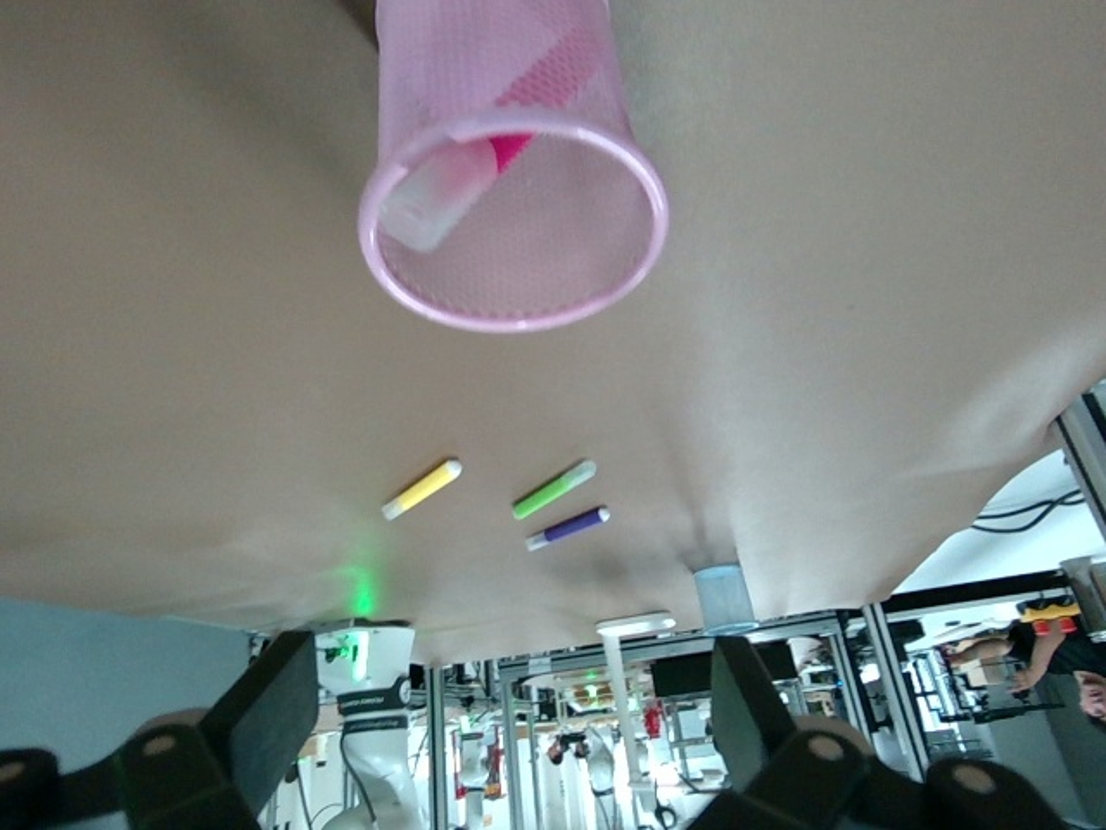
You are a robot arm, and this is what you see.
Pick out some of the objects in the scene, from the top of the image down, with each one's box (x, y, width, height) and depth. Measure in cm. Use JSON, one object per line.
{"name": "pink mesh pen holder", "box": [359, 0, 308, 332], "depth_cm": 25.5}
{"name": "pink and white marker", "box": [380, 28, 216, 224], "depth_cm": 19.8}
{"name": "yellow marker", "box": [382, 458, 79, 62], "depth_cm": 57.8}
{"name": "green marker", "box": [513, 460, 83, 60], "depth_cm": 61.8}
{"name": "purple marker", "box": [525, 507, 85, 45], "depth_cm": 74.7}

